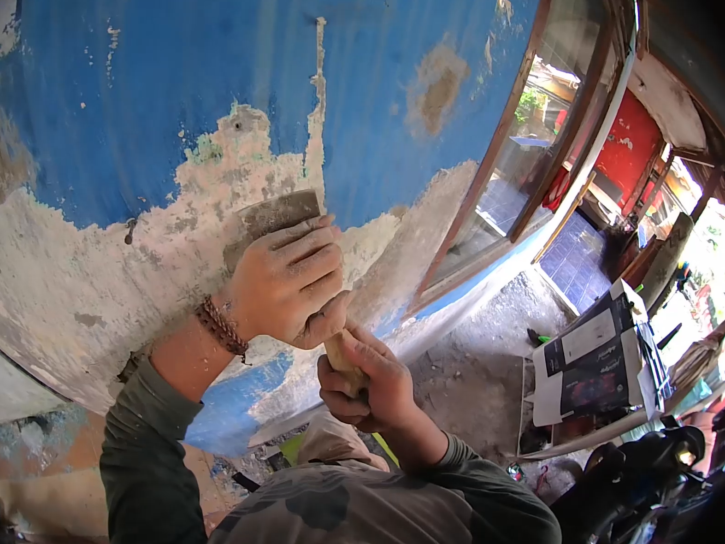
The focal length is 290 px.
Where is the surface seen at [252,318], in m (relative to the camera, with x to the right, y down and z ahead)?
(-0.086, 0.037, 0.211)

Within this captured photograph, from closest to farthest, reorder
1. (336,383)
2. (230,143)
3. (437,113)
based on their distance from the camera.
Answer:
(230,143) → (336,383) → (437,113)

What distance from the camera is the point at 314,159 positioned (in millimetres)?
224

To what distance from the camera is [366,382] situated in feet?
0.799

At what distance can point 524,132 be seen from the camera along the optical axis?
4.122 metres

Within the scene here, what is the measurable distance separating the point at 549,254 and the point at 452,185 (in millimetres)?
2752

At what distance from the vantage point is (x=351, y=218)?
0.311 metres

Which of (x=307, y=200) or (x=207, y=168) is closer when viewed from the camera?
(x=207, y=168)

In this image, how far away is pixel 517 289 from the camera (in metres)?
2.056

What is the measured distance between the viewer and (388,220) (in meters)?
0.360

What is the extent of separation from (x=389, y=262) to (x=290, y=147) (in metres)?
0.277

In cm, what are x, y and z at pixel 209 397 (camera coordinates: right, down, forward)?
(-26.6, 22.7, 41.5)

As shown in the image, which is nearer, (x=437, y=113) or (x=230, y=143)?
(x=230, y=143)

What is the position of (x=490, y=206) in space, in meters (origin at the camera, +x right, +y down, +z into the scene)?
(1.470, -0.723, 2.940)

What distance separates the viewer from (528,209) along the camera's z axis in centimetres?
92.8

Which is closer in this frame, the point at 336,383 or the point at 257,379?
the point at 336,383

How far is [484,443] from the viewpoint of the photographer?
4.063 ft

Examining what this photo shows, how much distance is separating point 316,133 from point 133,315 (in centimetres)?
23.5

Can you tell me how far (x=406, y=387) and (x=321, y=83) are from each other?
9.93 inches

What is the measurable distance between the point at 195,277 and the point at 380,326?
1.647 ft

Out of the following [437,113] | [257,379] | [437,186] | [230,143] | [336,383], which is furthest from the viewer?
[257,379]

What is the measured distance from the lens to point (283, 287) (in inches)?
7.29

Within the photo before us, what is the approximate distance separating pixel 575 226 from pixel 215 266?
4.240 m
